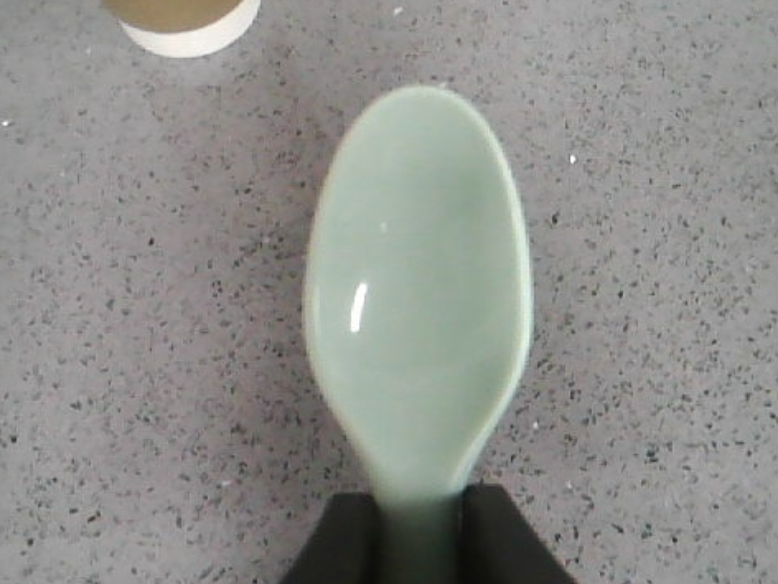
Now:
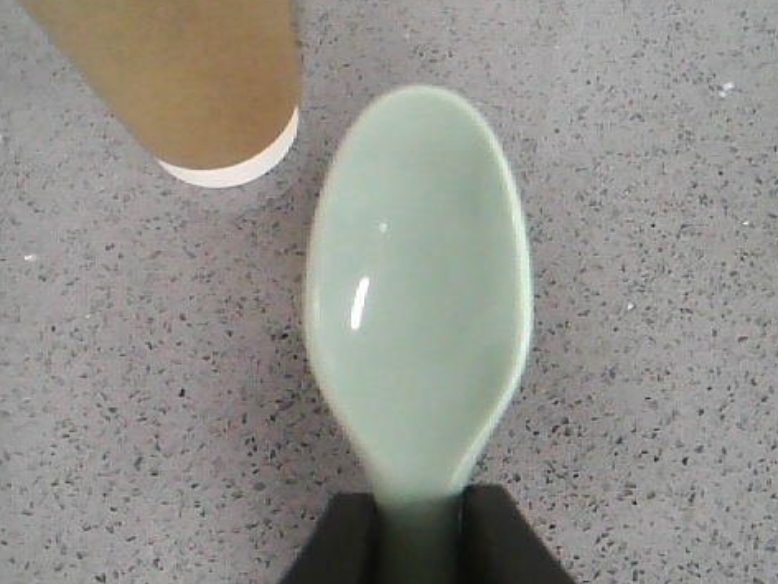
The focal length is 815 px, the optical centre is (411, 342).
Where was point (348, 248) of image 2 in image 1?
moved
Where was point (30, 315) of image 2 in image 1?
[8, 174]
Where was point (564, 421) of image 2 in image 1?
hidden
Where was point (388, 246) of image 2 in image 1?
moved
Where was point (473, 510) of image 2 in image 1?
on the gripper
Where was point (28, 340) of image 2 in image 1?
[6, 196]
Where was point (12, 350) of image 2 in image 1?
out of view
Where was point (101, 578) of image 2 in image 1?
[76, 403]
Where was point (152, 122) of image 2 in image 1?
out of view
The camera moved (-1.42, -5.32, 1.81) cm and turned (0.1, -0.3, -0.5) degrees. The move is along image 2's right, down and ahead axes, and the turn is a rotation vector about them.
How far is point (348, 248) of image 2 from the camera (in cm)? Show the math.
Match in image 1: it moved, so can't triangulate
Depth by eye ≈ 13.0 cm
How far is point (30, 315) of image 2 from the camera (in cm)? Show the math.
Match in image 1: (8, 174)
Lens distortion: small
Without the rotation = (8, 174) rotated by (-0.1, 0.3, 0.5) degrees = (15, 172)
Shift in y = 172 - 315 = -143 px
Pixels from centre = 172 - 342 = -170 px
Depth = (focal length × move down - pixels from centre × move ahead) / shift = (815 × (-5.32) - (-170) × 1.81) / (-143) = (-4335.8 - (-307.7)) / (-143) = -4028.1 / (-143) = 28.2 cm
